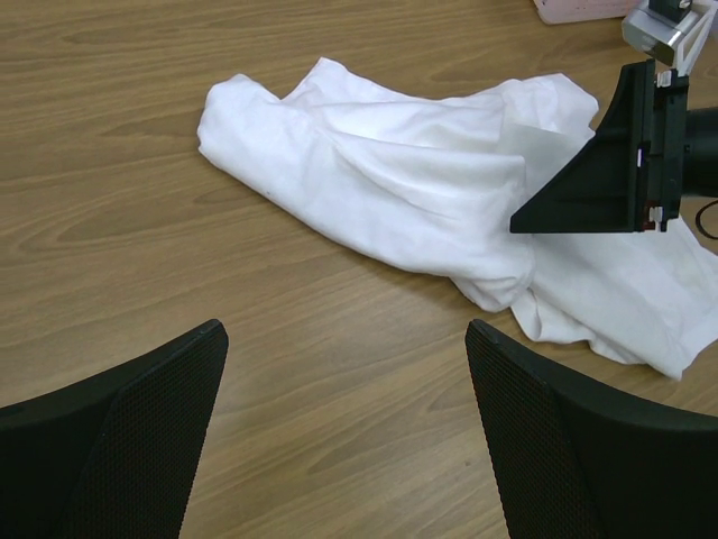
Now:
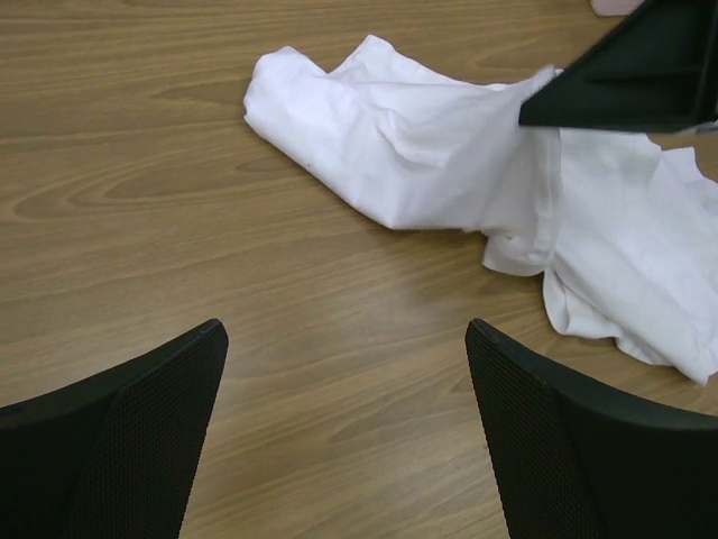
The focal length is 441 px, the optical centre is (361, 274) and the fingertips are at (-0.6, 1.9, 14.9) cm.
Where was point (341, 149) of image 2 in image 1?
[300, 175]
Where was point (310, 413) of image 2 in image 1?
[285, 446]
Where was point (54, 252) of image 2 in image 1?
[5, 302]
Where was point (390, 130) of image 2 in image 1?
[350, 152]
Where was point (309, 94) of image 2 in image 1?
[263, 122]
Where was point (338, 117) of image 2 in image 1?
[294, 143]
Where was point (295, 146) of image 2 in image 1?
[253, 175]
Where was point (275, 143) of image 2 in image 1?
[232, 173]
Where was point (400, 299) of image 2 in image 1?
[370, 321]
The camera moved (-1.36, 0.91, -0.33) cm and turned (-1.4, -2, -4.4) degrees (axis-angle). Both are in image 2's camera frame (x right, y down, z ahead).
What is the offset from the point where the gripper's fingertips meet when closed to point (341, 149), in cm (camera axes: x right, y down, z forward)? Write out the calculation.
Match in image 1: (300, 175)
Lens distortion: small
With the camera's turn undone = (300, 175) rotated by (1.4, 2, 4.4) degrees = (323, 160)
Shift in x = 323 − 341 = -18 px
Pixels from centre = 323 − 361 = -38 px
Depth = (focal length × move right − pixels from centre × move ahead) ÷ shift = (441 × (-1.36) − (-38) × (-0.33)) ÷ (-18) = (-599.76 − 12.54) ÷ (-18) = -612.3 ÷ (-18) = 34.0 cm
Right of the camera = (x − centre x) × depth ÷ focal length = (341 − 361) × 34.0 ÷ 441 = -1.5 cm
Down from the camera = (y − centre y) × depth ÷ focal length = (149 − 274) × 34.0 ÷ 441 = -9.6 cm
From the fingertips = (right, down, depth) − fingertips = (-1.5, -9.6, 34.0) − (-0.6, 1.9, 14.9) = (-0.9, -11.5, 19.1) cm
Would the fingertips close on that exact spot? no
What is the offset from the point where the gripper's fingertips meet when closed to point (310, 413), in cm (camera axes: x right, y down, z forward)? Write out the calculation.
Match in image 1: (285, 446)
Lens distortion: small
With the camera's turn undone = (285, 446) rotated by (1.4, 2, 4.4) degrees = (289, 427)
Shift in x = 289 − 310 = -21 px
Pixels from centre = 289 − 361 = -72 px
Depth = (focal length × move right − pixels from centre × move ahead) ÷ shift = (441 × (-1.36) − (-72) × (-0.33)) ÷ (-21) = (-599.76 − 23.76) ÷ (-21) = -623.52 ÷ (-21) = 29.7 cm
Right of the camera = (x − centre x) × depth ÷ focal length = (310 − 361) × 29.7 ÷ 441 = -3.4 cm
Down from the camera = (y − centre y) × depth ÷ focal length = (413 − 274) × 29.7 ÷ 441 = 9.4 cm
From the fingertips = (right, down, depth) − fingertips = (-3.4, 9.4, 29.7) − (-0.6, 1.9, 14.9) = (-2.8, 7.5, 14.8) cm
Would the fingertips close on that exact spot? no
